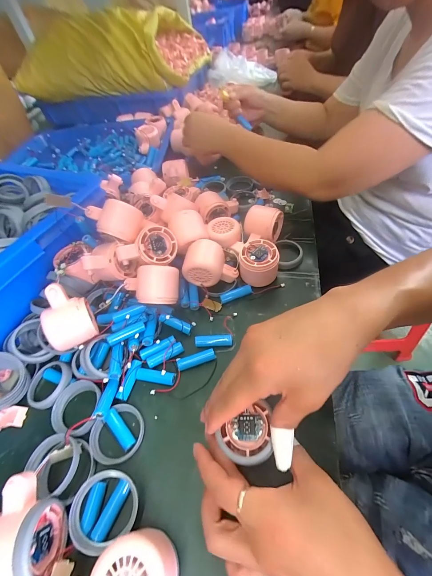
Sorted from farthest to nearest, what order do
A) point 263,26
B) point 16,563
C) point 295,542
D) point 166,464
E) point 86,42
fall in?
point 263,26 → point 86,42 → point 166,464 → point 16,563 → point 295,542

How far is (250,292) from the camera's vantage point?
1.306ft

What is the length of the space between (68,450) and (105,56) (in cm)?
103.3

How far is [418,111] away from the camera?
1.146 ft

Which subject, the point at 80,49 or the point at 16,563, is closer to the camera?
the point at 16,563

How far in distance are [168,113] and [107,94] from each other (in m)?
0.237

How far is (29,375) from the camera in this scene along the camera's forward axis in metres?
0.341

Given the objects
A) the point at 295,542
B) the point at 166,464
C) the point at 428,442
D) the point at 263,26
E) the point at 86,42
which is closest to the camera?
the point at 295,542

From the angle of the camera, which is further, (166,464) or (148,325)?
(148,325)

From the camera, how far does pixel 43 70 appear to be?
32.13 inches

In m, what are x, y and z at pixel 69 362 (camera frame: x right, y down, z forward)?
(-0.202, 0.102, 0.358)

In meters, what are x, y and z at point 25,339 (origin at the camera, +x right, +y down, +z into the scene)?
(-0.276, 0.075, 0.377)

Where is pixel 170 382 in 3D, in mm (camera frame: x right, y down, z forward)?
(-56, 118, 325)

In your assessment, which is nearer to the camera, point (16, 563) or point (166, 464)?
point (16, 563)

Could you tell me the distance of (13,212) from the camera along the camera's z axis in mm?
386

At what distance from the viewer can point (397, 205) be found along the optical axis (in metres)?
0.537

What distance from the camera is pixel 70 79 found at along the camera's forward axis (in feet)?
2.728

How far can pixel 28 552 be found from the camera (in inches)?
8.30

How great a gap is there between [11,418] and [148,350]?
17.7cm

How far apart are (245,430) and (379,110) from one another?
0.457 m

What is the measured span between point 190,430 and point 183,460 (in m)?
0.030

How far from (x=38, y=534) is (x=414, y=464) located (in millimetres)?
447

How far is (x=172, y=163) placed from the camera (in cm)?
56.4
